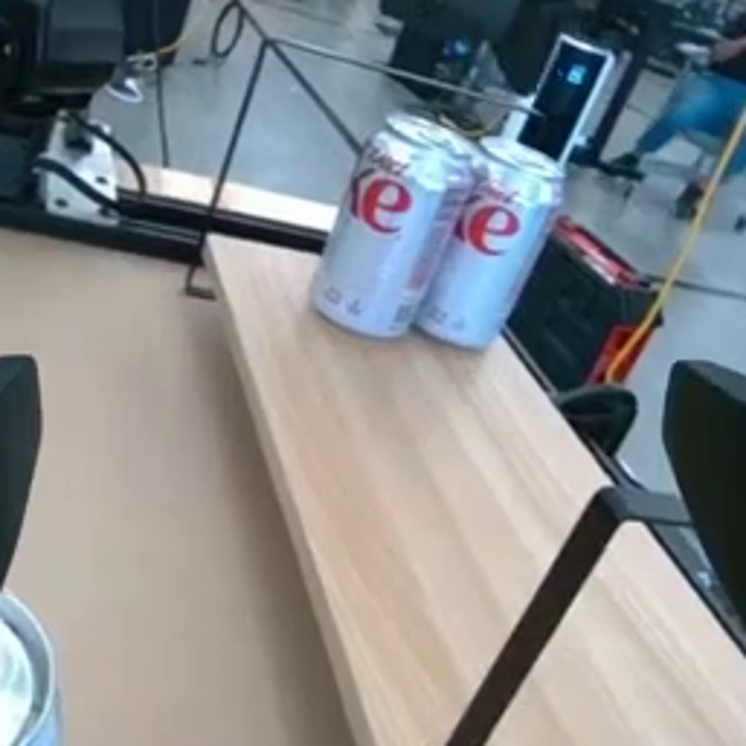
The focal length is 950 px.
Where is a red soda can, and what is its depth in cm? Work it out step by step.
Pixel: (500, 233)
Edge pixels: (459, 343), (529, 149)
Apparent span = √((529 − 459)² + (343 − 149)²) = 206 px
Actual span ≈ 12.5 cm
Distance = focal length × actual span ÷ apparent span = 950 × 12.5 ÷ 206 = 57.6 cm
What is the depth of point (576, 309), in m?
2.46
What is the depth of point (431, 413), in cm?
50.9
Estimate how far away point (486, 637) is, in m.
0.38
